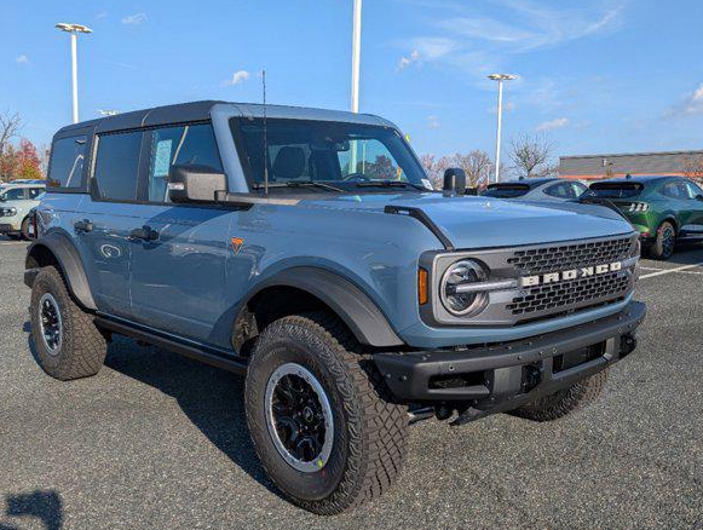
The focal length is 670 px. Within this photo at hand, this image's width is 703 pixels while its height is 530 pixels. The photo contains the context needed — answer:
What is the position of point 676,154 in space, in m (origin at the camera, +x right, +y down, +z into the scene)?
(28.33, -9.64, 57.97)

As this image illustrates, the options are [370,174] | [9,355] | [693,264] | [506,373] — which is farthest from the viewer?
[693,264]

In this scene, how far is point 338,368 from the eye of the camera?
9.51 ft

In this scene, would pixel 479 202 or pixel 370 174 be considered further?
pixel 370 174

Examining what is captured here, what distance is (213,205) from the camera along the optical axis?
369 cm

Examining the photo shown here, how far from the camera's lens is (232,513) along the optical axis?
312 cm

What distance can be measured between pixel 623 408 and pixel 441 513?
2.04 meters

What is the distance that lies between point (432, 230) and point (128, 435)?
246cm

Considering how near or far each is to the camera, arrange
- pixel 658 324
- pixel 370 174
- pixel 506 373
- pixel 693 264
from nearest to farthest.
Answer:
pixel 506 373 < pixel 370 174 < pixel 658 324 < pixel 693 264

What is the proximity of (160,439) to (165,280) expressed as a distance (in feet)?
3.15

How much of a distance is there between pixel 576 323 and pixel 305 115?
2.12 metres

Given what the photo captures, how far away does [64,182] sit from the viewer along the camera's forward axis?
5479mm

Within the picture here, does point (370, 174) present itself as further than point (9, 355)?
No

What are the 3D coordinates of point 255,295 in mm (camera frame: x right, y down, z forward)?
(-486, 157, 3413)

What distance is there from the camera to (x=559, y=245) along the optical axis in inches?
122

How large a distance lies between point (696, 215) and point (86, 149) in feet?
42.4

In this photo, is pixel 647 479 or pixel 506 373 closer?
pixel 506 373

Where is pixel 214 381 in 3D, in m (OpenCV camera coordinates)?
(-1.06, 0.91, 5.22)

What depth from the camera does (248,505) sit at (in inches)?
126

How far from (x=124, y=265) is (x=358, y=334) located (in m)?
2.27

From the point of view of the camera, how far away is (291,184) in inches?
150

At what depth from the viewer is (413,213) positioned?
9.41ft

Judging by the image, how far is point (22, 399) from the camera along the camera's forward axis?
15.7ft
